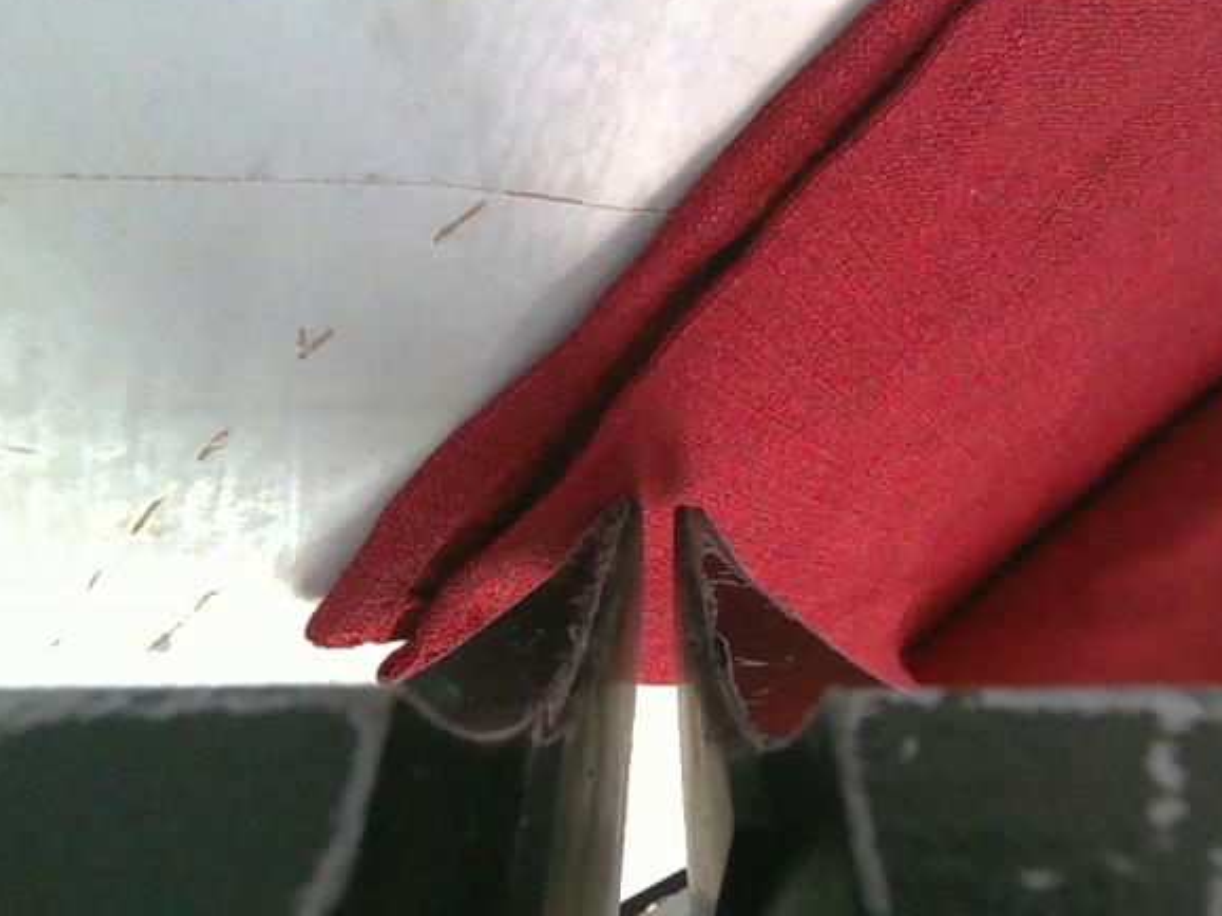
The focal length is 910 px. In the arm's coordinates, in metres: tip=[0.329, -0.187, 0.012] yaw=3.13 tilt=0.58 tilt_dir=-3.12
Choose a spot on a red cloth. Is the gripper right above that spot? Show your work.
Red cloth: pixel (982, 345)
Going straight down, the gripper lands at: (636, 510)
Error right in the picture ≈ 0.082 m
Error up in the picture ≈ -0.005 m (measured in the arm's xy plane; from this camera angle, the point appears above the landing spot)
Picture right, in the arm's axes = (cos(yaw), sin(yaw)) = (cos(3.13), sin(3.13)) = (-1.000, 0.012)
Picture up, in the arm's axes = (-sin(yaw), cos(yaw)) = (-0.012, -1.000)
Move = error right × picture right + error up × picture up = 0.082 × (-1.000, 0.012) + (-0.005) × (-0.012, -1.000) = (-0.082, 0.006) m
Goal = tip + move = (0.329, -0.187) + (-0.082, 0.006) = (0.247, -0.181) m
Length of the move = √((-0.082)² + 0.006²) = 0.082 m
Lined up (within 0.02 m)? 0.082 ≥ 0.02, so no
